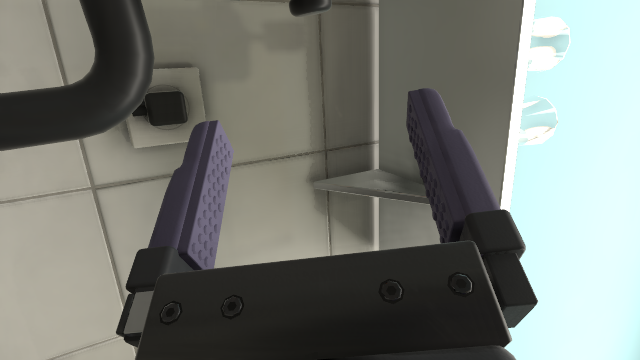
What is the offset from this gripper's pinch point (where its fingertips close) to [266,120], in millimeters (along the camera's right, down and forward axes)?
(-71, -59, 334)

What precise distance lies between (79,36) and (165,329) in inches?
15.72

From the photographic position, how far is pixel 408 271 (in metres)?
0.067

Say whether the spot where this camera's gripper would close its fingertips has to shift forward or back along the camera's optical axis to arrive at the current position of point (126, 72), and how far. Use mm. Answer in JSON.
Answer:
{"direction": "forward", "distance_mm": 19}

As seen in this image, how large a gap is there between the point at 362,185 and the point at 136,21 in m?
0.363

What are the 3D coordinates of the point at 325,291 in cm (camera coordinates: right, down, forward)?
(0.1, 2.2, 6.7)

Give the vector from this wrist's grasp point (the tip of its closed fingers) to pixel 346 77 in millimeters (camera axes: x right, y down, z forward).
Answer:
(41, -130, 373)

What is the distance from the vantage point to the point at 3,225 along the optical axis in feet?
1.180

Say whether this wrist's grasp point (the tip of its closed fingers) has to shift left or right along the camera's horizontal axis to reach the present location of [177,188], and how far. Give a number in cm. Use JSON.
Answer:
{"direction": "left", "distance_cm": 4.2}

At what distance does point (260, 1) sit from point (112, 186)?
287 millimetres

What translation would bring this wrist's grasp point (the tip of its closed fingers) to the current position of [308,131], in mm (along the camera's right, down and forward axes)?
(-15, -49, 366)

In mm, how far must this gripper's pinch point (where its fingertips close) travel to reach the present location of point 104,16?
99

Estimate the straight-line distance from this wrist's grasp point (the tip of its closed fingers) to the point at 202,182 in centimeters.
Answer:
4.7

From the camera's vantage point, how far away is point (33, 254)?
37.8 cm

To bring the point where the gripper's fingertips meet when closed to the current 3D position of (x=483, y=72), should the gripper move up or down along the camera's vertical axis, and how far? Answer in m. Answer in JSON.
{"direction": "up", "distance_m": 0.090}

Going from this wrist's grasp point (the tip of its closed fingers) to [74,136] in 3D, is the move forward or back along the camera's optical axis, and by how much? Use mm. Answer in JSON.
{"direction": "forward", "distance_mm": 20}

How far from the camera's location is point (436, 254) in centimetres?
6.8

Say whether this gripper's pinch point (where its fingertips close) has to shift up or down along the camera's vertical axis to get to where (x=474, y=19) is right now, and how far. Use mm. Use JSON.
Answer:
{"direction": "up", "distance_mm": 145}

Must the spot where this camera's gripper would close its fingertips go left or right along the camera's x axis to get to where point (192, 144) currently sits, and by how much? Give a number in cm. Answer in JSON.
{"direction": "left", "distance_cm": 4.2}

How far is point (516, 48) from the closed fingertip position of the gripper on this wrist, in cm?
28.6
